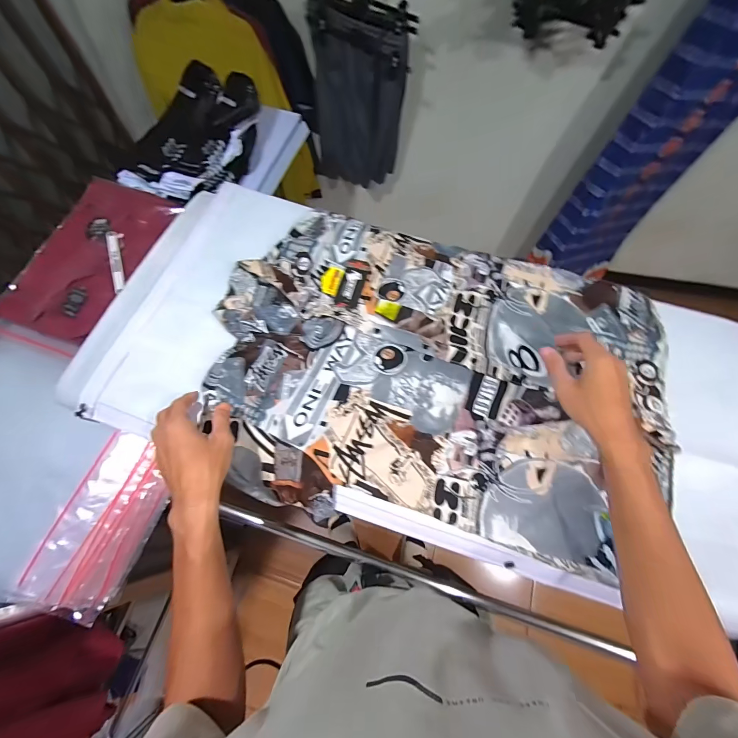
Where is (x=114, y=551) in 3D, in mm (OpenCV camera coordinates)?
(-410, 293, 544)

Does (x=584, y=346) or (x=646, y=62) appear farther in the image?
(x=646, y=62)

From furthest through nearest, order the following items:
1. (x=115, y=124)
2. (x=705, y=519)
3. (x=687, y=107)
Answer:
(x=115, y=124), (x=687, y=107), (x=705, y=519)

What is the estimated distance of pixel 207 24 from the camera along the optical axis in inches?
39.60

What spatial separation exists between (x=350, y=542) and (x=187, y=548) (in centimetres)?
105.7

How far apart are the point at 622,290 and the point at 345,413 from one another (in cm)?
51.2

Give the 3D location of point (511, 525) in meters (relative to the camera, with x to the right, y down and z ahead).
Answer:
(0.188, 0.206, 0.447)

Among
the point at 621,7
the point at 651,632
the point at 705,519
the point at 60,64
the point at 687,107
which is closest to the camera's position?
the point at 651,632

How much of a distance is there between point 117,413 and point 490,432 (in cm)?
56.5

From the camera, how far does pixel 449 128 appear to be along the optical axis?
4.449 ft

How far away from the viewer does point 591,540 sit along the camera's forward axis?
0.44 m

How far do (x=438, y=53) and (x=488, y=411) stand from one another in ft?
4.45

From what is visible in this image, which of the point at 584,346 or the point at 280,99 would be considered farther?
the point at 280,99

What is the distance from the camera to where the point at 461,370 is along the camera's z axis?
0.54 meters

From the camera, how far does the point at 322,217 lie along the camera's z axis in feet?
2.06

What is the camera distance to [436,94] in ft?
4.22

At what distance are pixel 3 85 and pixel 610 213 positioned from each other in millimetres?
2240

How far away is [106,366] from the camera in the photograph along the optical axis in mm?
528

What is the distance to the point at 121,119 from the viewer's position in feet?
4.91

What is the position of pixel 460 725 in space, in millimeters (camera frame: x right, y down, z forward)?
(56, 217, 207)

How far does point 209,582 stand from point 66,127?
6.380 feet

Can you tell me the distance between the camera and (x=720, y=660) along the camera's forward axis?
300mm

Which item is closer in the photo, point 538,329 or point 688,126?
point 538,329
